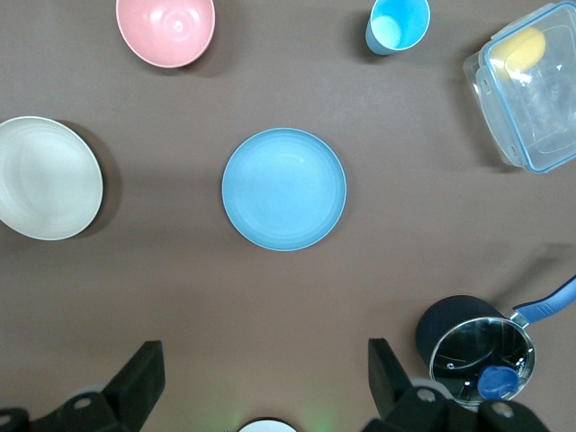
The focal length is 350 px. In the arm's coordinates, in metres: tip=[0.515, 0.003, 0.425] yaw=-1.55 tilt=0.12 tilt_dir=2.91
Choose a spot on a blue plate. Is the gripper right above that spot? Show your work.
Blue plate: pixel (284, 180)
Going straight down, the gripper lands at: (288, 196)
Offset right in the picture ≈ -0.004 m
Offset up in the picture ≈ 0.026 m
Picture right, in the arm's axes = (cos(yaw), sin(yaw)) = (cos(-1.55), sin(-1.55)) = (0.021, -1.000)
Picture up, in the arm's axes = (-sin(yaw), cos(yaw)) = (1.000, 0.021)
Move = offset right · picture right + offset up · picture up = -0.004 · (0.021, -1.000) + 0.026 · (1.000, 0.021) = (0.026, 0.005) m
New position = tip + move = (0.515, 0.003) + (0.026, 0.005) = (0.541, 0.008) m
Distance to move = √(0.026² + 0.005²) = 0.026 m
Lined up (within 0.02 m)? 0.026 ≥ 0.02, so no
